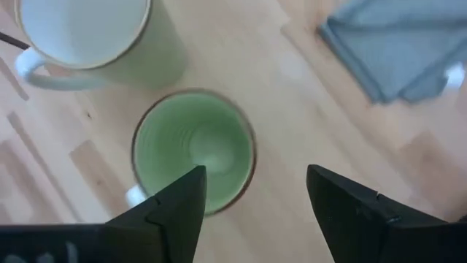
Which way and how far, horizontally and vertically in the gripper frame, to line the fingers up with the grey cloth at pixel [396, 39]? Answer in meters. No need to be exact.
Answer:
0.18 m right, then 0.06 m up
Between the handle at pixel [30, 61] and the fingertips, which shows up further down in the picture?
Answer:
the fingertips
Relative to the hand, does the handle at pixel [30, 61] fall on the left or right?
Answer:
left
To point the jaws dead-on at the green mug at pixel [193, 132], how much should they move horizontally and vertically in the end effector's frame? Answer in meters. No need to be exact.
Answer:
0.05 m left, then 0.03 m down
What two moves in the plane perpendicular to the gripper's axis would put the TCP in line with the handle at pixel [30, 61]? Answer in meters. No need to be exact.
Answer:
0.16 m left, then 0.04 m up
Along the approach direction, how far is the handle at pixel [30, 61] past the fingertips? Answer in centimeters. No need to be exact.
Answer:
9 cm
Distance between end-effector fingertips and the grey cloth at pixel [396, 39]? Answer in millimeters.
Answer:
282 mm
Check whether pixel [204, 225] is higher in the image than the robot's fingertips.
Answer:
no
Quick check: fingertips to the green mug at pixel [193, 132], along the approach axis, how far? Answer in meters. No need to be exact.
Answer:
0.14 m
